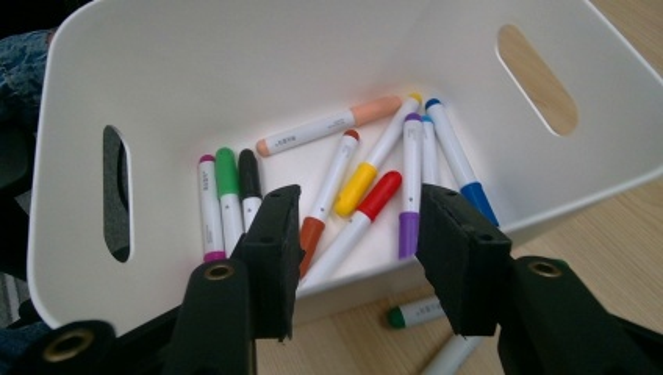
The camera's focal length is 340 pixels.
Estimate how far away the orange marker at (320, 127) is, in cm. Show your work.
True span ≈ 13.4 cm
Opposite edges: (256, 149), (400, 101)
Span in the image = √((400 − 256)² + (149 − 101)²) = 152 px
Depth = focal length × true span / span in the image = 340 × 13.4 / 152 = 30.0 cm
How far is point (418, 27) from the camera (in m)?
0.256
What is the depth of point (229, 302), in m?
0.060
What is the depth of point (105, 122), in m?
0.194
